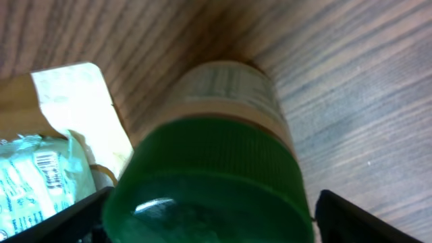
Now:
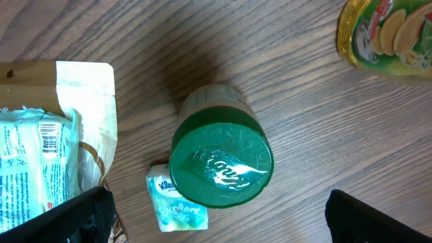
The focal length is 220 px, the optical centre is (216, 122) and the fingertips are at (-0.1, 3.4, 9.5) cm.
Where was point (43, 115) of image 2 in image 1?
[40, 142]
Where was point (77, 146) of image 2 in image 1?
[89, 171]
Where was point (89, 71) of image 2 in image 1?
[72, 79]
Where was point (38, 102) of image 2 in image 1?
[30, 128]
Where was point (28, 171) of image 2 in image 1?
[41, 209]
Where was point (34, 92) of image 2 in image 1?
[20, 118]
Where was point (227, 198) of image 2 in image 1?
out of view
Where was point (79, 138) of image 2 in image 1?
[88, 162]
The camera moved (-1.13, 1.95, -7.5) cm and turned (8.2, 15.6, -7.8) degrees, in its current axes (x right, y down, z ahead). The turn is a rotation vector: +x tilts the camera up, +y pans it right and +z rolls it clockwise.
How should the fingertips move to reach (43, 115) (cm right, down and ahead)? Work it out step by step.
Same point in image 1: (40, 142)
Lens distortion: small
Without the rotation = (40, 142) rotated by (-8.2, -15.6, 7.8) degrees = (-99, 149)
Shift in x = -99 - 43 = -142 px
Pixels from centre = -99 - 216 = -315 px
Depth = (focal length * move right - pixels from centre * move ahead) / shift = (220 * (-1.13) - (-315) * (-7.5)) / (-142) = (-248.6 - 2362.5) / (-142) = -2611.1 / (-142) = 18.4 cm
Right of the camera: about -14.7 cm
Down from the camera: about -0.6 cm
From the fingertips = (right, down, depth) - fingertips = (-14.7, -0.6, 18.4) - (-0.1, 3.4, 9.5) = (-14.6, -4.0, 8.9) cm
Would the fingertips close on that exact spot? no
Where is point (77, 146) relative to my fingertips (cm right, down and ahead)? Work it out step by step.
Same point in image 1: (89, 171)
Lens distortion: small
Without the rotation = (89, 171) rotated by (-8.2, -15.6, 7.8) degrees = (-28, 194)
Shift in x = -28 - 77 = -105 px
Pixels from centre = -28 - 216 = -244 px
Depth = (focal length * move right - pixels from centre * move ahead) / shift = (220 * (-1.13) - (-244) * (-7.5)) / (-105) = (-248.6 - 1830) / (-105) = -2078.6 / (-105) = 19.8 cm
Right of the camera = (x - centre x) * depth / focal length = (77 - 216) * 19.8 / 220 = -12.5 cm
Down from the camera = (y - centre y) * depth / focal length = (146 - 122) * 19.8 / 220 = 2.2 cm
From the fingertips = (right, down, depth) - fingertips = (-12.5, 2.2, 19.8) - (-0.1, 3.4, 9.5) = (-12.4, -1.2, 10.3) cm
Would the fingertips close on that exact spot? no
